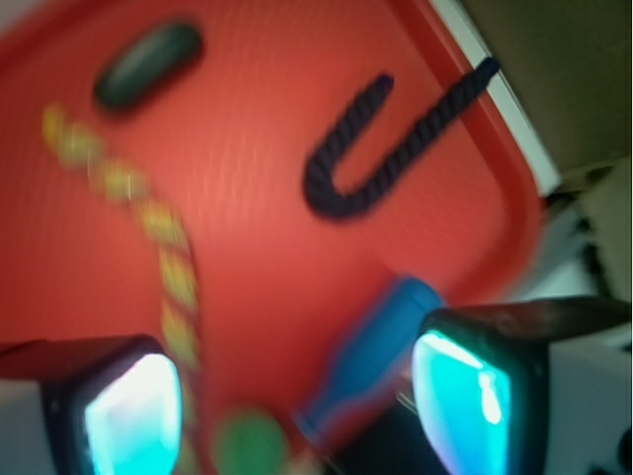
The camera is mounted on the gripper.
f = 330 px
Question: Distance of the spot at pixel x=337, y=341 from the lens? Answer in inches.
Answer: Around 8.1in

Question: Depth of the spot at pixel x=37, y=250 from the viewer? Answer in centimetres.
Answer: Around 17.8cm

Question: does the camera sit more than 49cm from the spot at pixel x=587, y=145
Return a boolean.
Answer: False

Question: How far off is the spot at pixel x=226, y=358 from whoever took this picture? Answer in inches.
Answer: Around 7.7in

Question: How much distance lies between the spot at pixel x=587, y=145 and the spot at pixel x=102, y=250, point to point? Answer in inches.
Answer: Around 12.9in

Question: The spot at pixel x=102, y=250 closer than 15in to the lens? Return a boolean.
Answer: True

